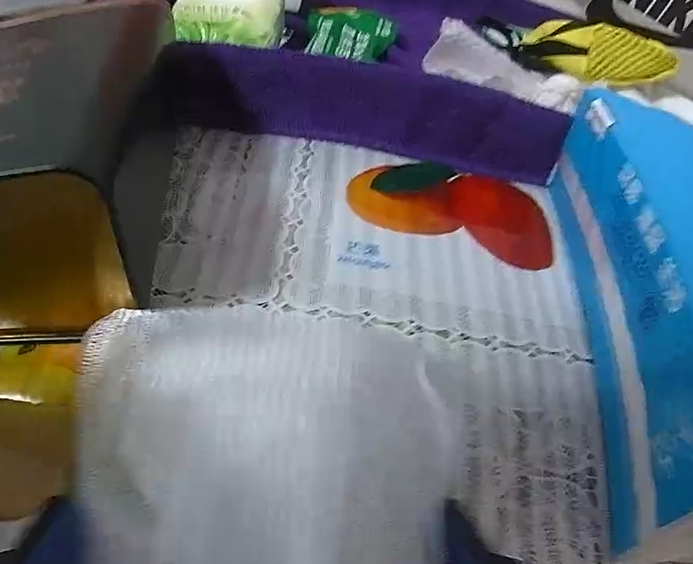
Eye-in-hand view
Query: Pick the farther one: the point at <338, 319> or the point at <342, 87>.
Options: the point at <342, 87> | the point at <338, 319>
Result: the point at <342, 87>
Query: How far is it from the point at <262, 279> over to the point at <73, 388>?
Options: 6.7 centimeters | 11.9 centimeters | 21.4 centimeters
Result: 6.7 centimeters
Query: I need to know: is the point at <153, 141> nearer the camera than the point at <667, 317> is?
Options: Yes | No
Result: No
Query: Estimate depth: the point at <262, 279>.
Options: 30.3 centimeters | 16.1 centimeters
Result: 16.1 centimeters
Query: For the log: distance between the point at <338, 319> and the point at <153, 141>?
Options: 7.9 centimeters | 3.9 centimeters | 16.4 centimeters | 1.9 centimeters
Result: 7.9 centimeters
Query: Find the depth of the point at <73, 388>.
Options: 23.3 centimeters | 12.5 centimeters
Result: 12.5 centimeters
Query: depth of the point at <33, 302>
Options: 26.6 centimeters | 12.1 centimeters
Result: 12.1 centimeters
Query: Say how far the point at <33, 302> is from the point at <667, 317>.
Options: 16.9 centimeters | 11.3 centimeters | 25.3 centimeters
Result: 16.9 centimeters
